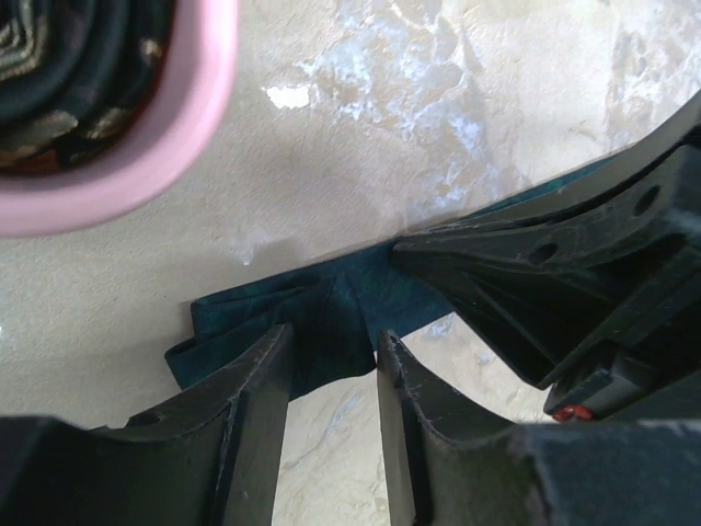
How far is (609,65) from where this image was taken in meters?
0.279

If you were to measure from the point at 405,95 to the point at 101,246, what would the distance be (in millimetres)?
135

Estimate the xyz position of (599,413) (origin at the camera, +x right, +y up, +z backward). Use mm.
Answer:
(77, -47, -134)

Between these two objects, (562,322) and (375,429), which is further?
(375,429)

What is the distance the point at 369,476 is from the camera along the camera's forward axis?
21.9 centimetres

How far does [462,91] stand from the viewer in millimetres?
207

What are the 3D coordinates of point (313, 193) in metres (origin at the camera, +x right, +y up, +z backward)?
(-0.018, 0.029, -0.171)

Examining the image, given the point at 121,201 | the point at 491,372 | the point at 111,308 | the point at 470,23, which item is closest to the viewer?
the point at 121,201

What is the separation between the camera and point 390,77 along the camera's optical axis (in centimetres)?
18.2

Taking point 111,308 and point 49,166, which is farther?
point 111,308

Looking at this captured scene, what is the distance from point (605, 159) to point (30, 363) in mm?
337

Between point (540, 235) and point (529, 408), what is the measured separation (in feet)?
0.704

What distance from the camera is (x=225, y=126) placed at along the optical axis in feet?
0.480

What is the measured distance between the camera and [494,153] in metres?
0.229

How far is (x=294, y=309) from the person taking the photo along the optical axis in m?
0.170

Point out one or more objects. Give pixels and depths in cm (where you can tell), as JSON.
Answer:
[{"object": "pink tray", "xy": [197, 109], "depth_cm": 6.2}, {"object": "dark green tie", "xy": [236, 322]}]

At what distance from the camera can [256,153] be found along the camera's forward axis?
0.155 m

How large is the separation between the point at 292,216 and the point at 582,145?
213mm
